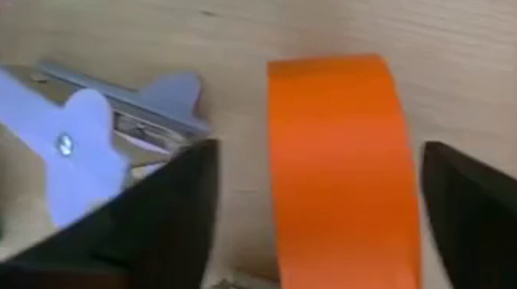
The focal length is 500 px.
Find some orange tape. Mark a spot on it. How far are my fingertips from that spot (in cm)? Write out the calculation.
Where the fingertips would meet: at (328, 166), depth ~ 10.9 cm
Orange tape: at (338, 135), depth ~ 8.9 cm
Forward = object depth - fingertip depth = 8.9 - 10.9 = -2.0 cm
Right of the fingertips ~ 0.0 cm
Down from the fingertips ~ -0.9 cm
Distance = sqrt(forward**2 + right**2 + down**2) = sqrt((-2.0)**2 + 0.0**2 + (-0.9)**2) = 2.2 cm
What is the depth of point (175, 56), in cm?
14.1
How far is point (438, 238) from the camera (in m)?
0.10
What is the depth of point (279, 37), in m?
0.14
